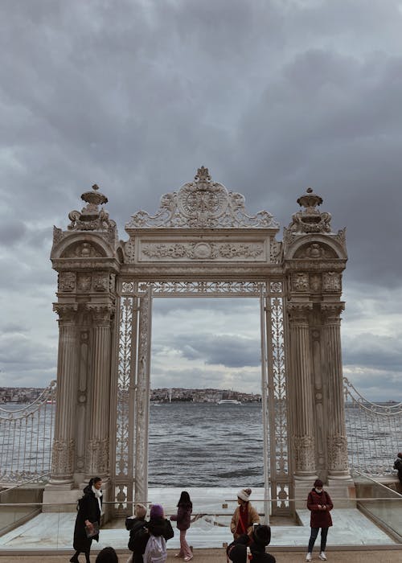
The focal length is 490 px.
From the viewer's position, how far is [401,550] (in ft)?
18.3

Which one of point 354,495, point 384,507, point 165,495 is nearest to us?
point 384,507

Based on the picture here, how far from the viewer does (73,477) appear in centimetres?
759

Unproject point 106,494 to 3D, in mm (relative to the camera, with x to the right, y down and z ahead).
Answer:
(-1462, 3291, 7512)

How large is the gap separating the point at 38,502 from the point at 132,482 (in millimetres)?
1442

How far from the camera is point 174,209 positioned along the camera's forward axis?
8.38 metres

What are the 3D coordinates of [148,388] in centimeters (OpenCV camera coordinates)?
(-85, 173, 781)

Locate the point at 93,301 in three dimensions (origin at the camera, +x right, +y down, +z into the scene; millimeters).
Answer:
(-1747, 321, 7898)

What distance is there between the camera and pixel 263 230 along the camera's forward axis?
829 cm

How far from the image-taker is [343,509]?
6.99 metres

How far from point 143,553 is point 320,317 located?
5.26 metres

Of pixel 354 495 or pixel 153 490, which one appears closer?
pixel 354 495

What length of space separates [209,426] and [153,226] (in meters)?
39.3

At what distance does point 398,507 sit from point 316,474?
1.85 metres

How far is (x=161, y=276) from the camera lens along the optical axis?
26.8 feet

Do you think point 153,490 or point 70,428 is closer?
point 70,428

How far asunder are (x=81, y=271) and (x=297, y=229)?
3710 mm

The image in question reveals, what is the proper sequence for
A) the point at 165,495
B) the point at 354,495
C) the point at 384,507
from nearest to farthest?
the point at 384,507, the point at 354,495, the point at 165,495

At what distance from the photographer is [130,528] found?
3998 millimetres

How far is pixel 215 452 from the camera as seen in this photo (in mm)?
26281

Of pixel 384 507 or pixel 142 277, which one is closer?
pixel 384 507

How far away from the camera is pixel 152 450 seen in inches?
1061

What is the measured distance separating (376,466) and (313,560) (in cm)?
328
